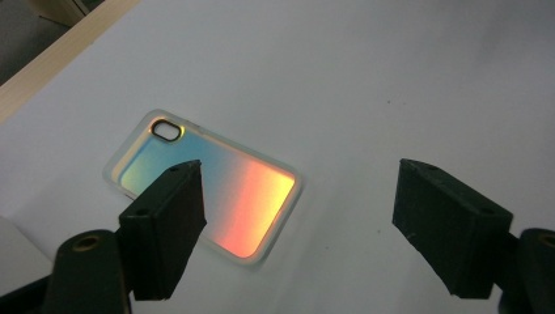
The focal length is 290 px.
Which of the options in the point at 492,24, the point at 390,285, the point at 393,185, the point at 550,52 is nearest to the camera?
the point at 390,285

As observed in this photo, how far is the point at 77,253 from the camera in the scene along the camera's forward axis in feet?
0.20

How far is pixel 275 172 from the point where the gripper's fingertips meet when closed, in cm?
10.0

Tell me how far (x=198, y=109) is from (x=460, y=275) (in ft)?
0.77

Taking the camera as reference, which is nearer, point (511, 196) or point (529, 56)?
point (511, 196)

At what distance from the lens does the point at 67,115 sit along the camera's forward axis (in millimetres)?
278

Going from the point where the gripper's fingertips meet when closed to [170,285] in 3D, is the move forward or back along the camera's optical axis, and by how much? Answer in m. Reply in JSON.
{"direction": "back", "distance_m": 0.039}

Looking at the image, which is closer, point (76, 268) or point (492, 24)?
point (76, 268)

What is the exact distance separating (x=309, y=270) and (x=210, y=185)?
0.10m

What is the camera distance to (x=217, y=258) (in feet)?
0.61

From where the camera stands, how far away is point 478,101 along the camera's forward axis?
8.66 inches

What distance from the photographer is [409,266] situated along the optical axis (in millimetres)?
169

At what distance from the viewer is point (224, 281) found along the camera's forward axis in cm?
17.9

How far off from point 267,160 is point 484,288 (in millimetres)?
165

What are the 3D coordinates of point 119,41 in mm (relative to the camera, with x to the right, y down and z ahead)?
(-183, -136, 329)

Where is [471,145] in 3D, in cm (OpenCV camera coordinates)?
(14.0, -0.8, 20.2)

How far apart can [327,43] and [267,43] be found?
6.1cm

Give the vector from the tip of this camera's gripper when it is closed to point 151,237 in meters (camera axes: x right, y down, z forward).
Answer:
(-0.040, 0.012, -0.045)

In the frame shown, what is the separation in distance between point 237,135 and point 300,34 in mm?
133

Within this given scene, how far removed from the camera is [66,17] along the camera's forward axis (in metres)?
1.48

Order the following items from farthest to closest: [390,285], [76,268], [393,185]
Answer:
[393,185] > [390,285] > [76,268]

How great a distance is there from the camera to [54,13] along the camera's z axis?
4.961 feet

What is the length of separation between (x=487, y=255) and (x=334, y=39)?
0.838ft

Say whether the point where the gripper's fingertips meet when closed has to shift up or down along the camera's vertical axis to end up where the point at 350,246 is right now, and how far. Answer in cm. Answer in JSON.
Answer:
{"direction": "down", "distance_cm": 4.9}

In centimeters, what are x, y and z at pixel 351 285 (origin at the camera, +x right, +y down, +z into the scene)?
(4.4, 7.7, 16.8)

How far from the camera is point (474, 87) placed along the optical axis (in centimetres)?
22.8

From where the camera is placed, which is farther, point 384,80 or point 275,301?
point 384,80
